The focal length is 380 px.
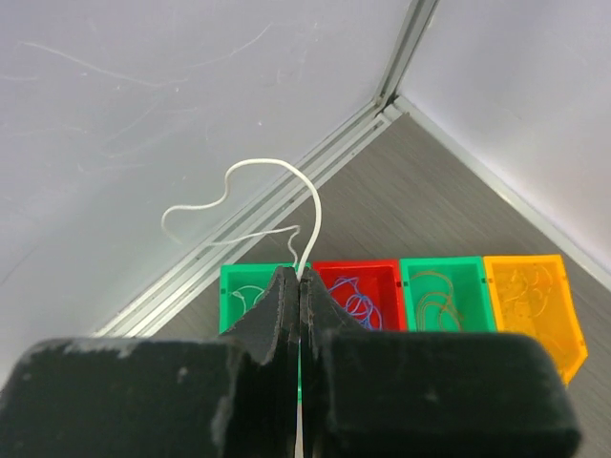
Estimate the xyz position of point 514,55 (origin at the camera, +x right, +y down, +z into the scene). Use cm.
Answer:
(28.6, -24.1, 51.0)

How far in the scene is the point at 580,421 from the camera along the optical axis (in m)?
0.542

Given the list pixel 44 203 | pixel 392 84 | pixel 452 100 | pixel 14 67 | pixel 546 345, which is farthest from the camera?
pixel 392 84

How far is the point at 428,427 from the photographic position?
30 mm

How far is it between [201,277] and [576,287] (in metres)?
0.604

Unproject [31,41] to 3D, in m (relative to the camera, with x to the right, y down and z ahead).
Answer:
(-0.154, -0.106, 0.207)

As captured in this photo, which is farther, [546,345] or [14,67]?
[546,345]

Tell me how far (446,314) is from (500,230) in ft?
0.591

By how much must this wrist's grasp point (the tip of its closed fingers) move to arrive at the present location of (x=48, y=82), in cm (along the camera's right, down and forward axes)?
(-15.8, -11.1, 8.3)

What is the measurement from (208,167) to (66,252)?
17.8cm

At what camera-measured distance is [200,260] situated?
1.992ft

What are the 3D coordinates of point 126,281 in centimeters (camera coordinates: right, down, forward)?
(-25.3, 7.2, 52.5)

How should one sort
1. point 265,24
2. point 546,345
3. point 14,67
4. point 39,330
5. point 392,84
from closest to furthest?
point 14,67, point 265,24, point 39,330, point 546,345, point 392,84

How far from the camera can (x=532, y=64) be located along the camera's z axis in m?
0.500

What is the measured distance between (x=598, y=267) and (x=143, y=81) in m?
0.724

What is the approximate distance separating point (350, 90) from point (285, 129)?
0.148 m

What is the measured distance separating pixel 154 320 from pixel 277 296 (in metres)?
0.511

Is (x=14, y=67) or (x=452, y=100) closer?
(x=14, y=67)

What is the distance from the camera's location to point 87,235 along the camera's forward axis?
1.243 ft

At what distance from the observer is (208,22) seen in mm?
289

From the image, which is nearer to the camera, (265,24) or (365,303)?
(265,24)

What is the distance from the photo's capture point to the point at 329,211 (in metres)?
0.613

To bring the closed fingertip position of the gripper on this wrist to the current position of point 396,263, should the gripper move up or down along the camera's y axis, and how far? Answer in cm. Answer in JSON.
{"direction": "down", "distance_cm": 2.7}

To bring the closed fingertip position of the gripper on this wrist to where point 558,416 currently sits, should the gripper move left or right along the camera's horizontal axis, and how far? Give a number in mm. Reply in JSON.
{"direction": "right", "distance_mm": 24}

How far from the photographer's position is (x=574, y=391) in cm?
55.4

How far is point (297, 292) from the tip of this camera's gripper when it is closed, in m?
0.036

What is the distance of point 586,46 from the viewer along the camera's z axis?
0.441m
